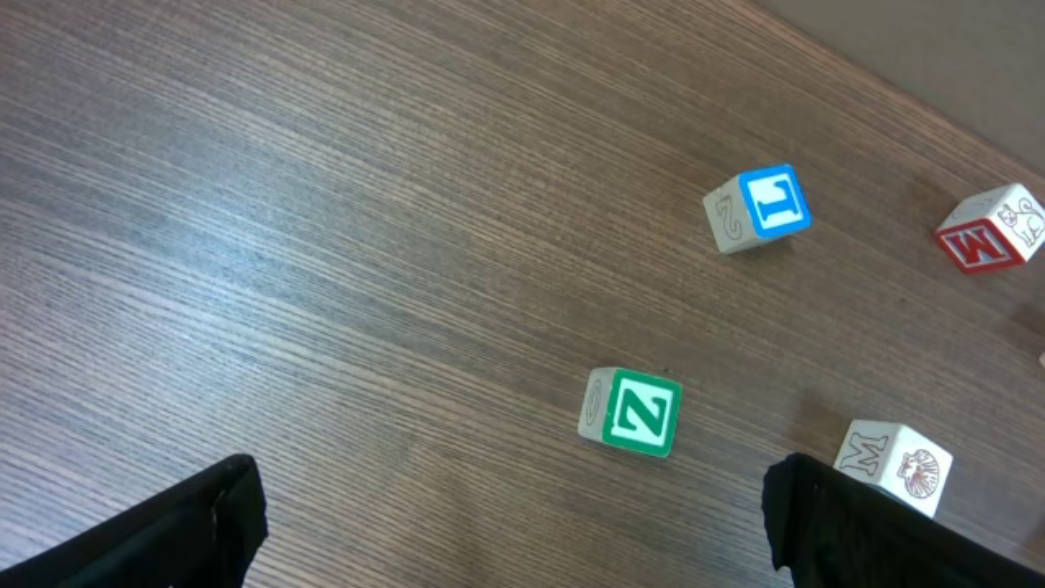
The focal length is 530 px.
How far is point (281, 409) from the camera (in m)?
0.213
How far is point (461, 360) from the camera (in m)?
0.231
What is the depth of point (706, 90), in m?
0.280
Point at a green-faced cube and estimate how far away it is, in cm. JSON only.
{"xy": [629, 414], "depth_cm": 20.8}
